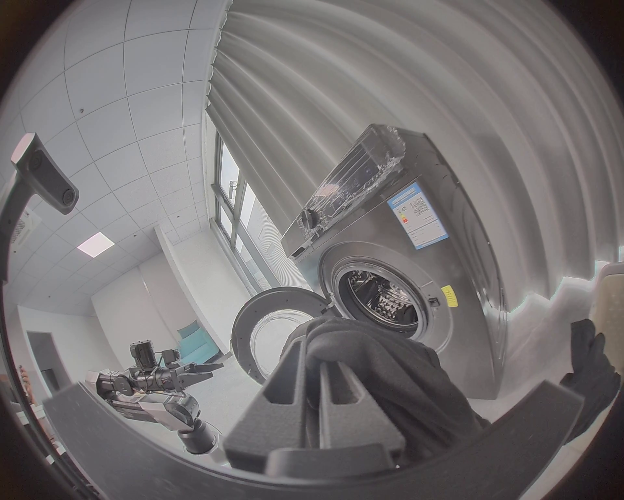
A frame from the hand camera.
[INFO] distance the teal sofa at (195, 344) to the surface at (253, 255): 2.3 m.
[INFO] camera range to the surface at (367, 278): 0.8 m.
[INFO] depth at the surface at (263, 226): 2.4 m.
